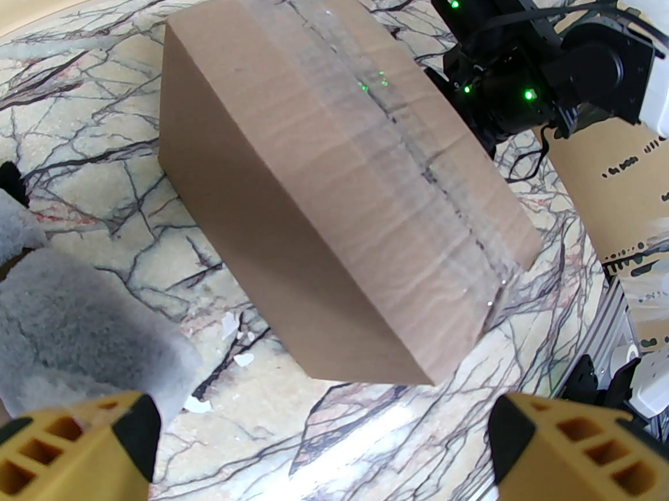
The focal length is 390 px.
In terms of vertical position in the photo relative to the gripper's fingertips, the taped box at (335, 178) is further up.
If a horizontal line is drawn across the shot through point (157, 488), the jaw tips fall above it.
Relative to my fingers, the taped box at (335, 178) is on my right.
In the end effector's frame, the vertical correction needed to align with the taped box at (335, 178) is 1.0 inches up.
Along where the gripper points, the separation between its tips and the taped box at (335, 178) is 4.0 inches.
